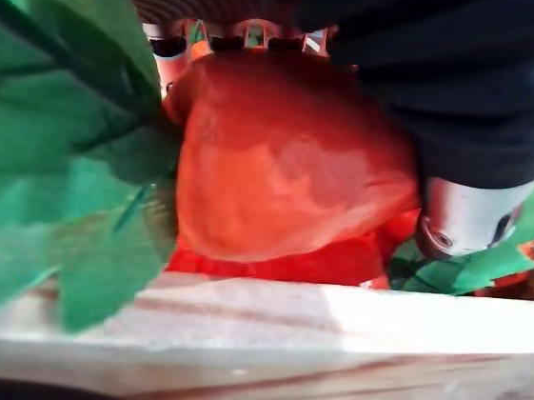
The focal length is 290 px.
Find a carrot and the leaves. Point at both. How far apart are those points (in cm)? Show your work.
Carrot: pixel (285, 171), depth: about 7.6 cm
Leaves: pixel (37, 124), depth: about 4.9 cm
Offset across the image: about 4.5 cm
Depth offset = 7.6 - 4.9 = 2.7 cm
Total distance = sqrt(offset across the image^2 + depth offset^2) = sqrt(4.5^2 + 2.7^2) = 5.2 cm
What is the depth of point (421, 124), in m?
0.06
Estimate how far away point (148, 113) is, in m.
0.07
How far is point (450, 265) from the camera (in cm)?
12.3
